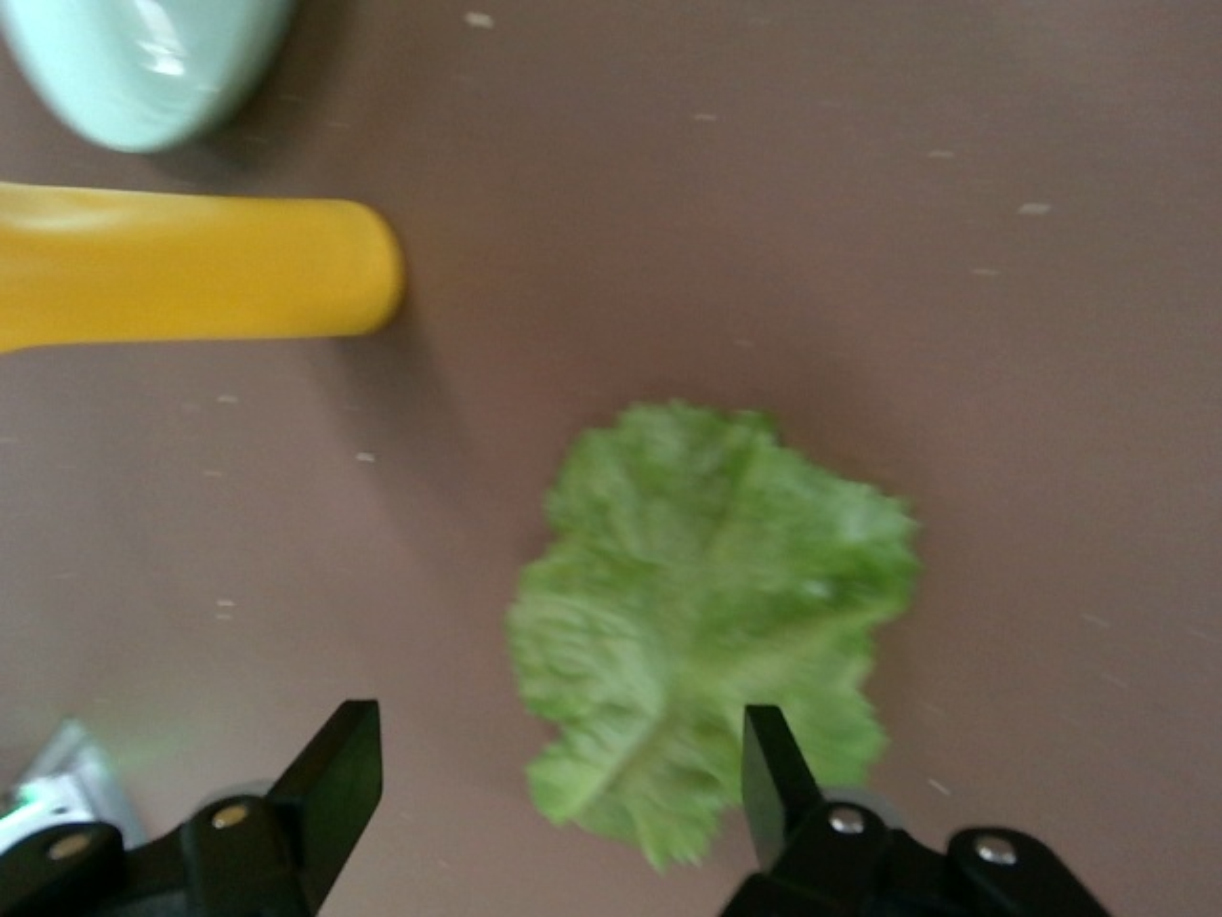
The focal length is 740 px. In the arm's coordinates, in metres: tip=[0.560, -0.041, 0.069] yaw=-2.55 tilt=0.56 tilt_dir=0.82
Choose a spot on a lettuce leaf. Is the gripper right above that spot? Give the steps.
Lettuce leaf: at (715, 577)
Spot straight below the gripper: (688, 623)
Gap right in the image: about 0.008 m
Gap up in the image: about 0.016 m
Image right, in the arm's axes = (cos(yaw), sin(yaw)) = (cos(-2.55), sin(-2.55)) = (-0.830, -0.558)
Image up, in the arm's axes = (-sin(yaw), cos(yaw)) = (0.558, -0.830)
Move = gap right * image right + gap up * image up = 0.008 * (-0.830, -0.558) + 0.016 * (0.558, -0.830) = (0.002, -0.018) m
New position = tip + move = (0.560, -0.041) + (0.002, -0.018) = (0.562, -0.059) m
Length of the move = sqrt(0.002^2 + (-0.018)^2) = 0.018 m
Lined up (within 0.02 m)? 0.018 < 0.02, so yes
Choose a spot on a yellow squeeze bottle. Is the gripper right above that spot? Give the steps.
Yellow squeeze bottle: at (100, 266)
Spot straight below the gripper: (688, 623)
Gap right in the image: about -0.118 m
Gap up in the image: about 0.102 m
Image right, in the arm's axes = (cos(yaw), sin(yaw)) = (cos(-2.55), sin(-2.55)) = (-0.830, -0.558)
Image up, in the arm's axes = (-sin(yaw), cos(yaw)) = (0.558, -0.830)
Move = gap right * image right + gap up * image up = -0.118 * (-0.830, -0.558) + 0.102 * (0.558, -0.830) = (0.155, -0.019) m
New position = tip + move = (0.560, -0.041) + (0.155, -0.019) = (0.715, -0.060) m
Length of the move = sqrt(0.155^2 + (-0.019)^2) = 0.156 m
Lined up (within 0.02 m)? 0.156 >= 0.02, so no
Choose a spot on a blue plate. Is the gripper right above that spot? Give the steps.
Blue plate: at (138, 75)
Spot straight below the gripper: (688, 623)
Gap right in the image: about -0.255 m
Gap up in the image: about 0.182 m
Image right, in the arm's axes = (cos(yaw), sin(yaw)) = (cos(-2.55), sin(-2.55)) = (-0.830, -0.558)
Image up, in the arm's axes = (-sin(yaw), cos(yaw)) = (0.558, -0.830)
Move = gap right * image right + gap up * image up = -0.255 * (-0.830, -0.558) + 0.182 * (0.558, -0.830) = (0.313, -0.009) m
New position = tip + move = (0.560, -0.041) + (0.313, -0.009) = (0.873, -0.050) m
Length of the move = sqrt(0.313^2 + (-0.009)^2) = 0.313 m
Lined up (within 0.02 m)? 0.313 >= 0.02, so no
